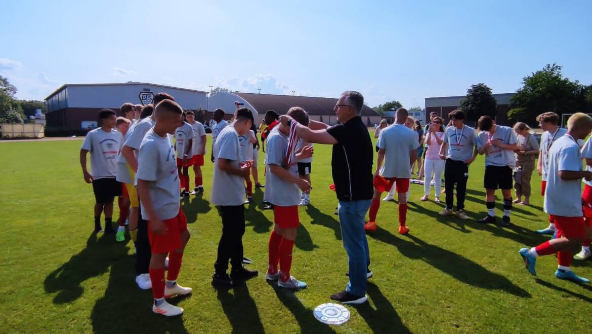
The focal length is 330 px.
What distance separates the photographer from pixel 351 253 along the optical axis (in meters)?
3.65

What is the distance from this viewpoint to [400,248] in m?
5.45

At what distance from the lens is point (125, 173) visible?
4.55 metres

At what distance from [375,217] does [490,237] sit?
205 centimetres

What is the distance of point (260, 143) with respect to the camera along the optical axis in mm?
26297

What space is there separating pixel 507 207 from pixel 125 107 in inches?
298

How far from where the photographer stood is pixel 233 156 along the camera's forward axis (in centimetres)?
368

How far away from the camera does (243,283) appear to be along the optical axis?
4.24m

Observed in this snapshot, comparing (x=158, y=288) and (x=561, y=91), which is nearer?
(x=158, y=288)

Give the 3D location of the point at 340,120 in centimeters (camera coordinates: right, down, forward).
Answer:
(47, -49, 351)

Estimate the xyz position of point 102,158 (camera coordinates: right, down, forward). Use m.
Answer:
(-3.35, -0.14, 5.72)

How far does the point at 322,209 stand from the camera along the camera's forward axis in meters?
7.83

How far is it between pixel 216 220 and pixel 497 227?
18.5 ft

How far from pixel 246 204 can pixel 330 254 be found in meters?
3.50

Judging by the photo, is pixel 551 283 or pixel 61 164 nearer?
pixel 551 283

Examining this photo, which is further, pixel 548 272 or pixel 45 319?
pixel 548 272

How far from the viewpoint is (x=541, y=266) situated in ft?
15.5

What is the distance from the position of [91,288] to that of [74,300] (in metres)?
0.27

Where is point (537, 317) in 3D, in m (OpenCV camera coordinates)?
(2.57, 1.59, 3.51)

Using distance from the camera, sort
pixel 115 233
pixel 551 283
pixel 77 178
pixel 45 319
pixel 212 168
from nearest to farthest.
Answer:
pixel 45 319, pixel 551 283, pixel 115 233, pixel 77 178, pixel 212 168

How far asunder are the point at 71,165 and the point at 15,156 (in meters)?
7.44

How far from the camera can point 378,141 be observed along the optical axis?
6.71 metres

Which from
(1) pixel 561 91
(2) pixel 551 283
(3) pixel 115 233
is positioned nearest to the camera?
(2) pixel 551 283
